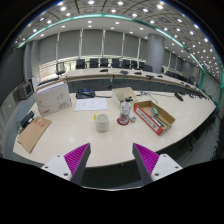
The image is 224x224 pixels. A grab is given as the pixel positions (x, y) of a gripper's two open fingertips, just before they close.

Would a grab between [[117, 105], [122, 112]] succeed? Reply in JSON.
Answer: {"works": false, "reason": "misses"}

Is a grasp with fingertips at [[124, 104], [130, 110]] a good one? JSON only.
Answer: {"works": true}

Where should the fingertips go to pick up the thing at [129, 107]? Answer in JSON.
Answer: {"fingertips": [[119, 106], [132, 109]]}

